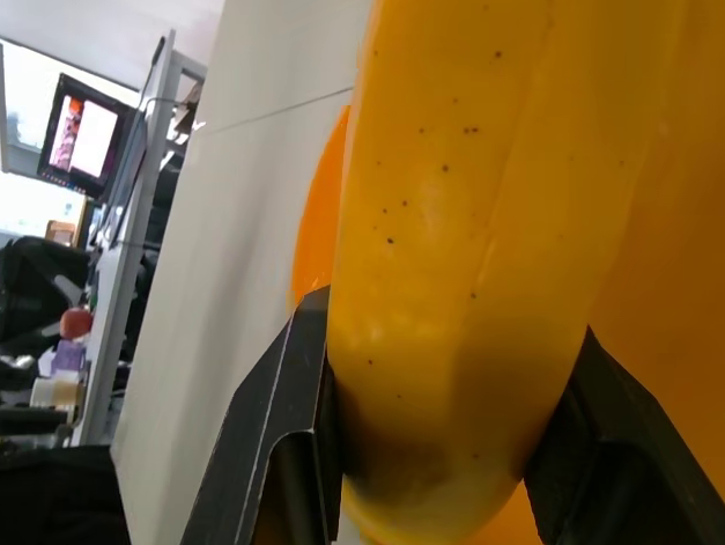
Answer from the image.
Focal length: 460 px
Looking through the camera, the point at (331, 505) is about 6.3 centimeters away.
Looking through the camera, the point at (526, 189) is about 5.2 centimeters away.
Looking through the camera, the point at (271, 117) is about 38.4 centimeters away.
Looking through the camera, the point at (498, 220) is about 5.3 centimeters away.
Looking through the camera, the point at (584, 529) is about 6.2 centimeters away.
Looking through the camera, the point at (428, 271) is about 5.5 centimeters away.
